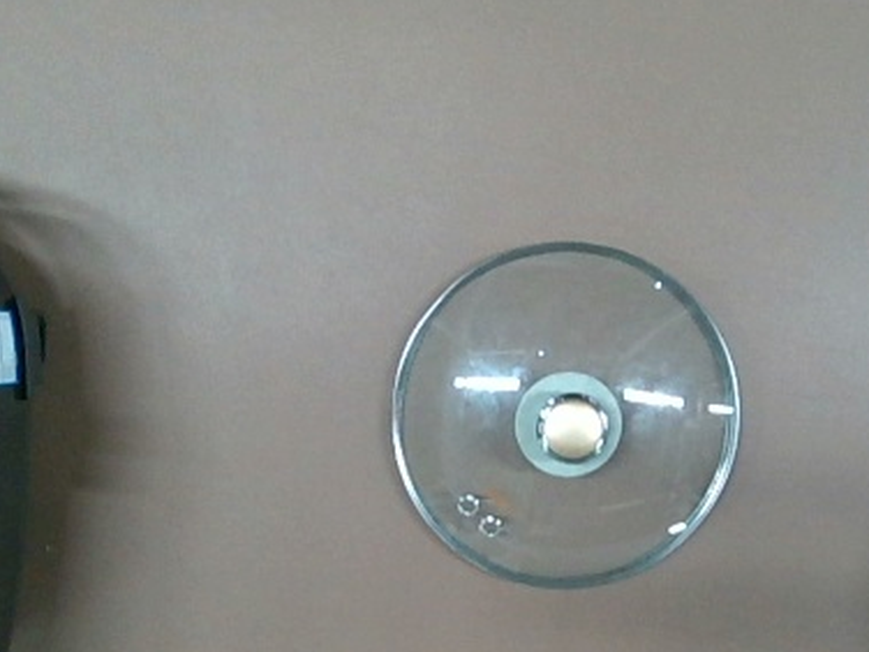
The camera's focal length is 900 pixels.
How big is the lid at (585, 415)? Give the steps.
Physical span ≈ 24.2 cm
Edge pixels: (394, 415), (738, 415)
Apparent span = 738 - 394 = 344 px
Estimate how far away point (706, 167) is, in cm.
61.2
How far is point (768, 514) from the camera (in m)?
0.639
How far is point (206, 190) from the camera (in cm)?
61.3
